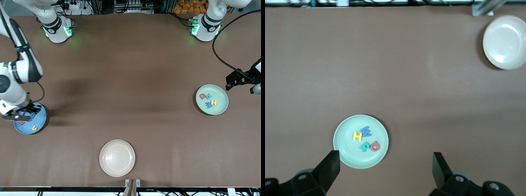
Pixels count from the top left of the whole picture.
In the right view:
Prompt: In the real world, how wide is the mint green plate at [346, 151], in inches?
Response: 7.9 in

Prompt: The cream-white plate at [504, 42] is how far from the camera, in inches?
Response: 23.9 in

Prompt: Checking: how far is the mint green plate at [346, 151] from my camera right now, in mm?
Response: 585 mm

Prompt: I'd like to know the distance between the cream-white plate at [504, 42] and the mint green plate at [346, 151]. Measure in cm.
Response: 73.4 cm

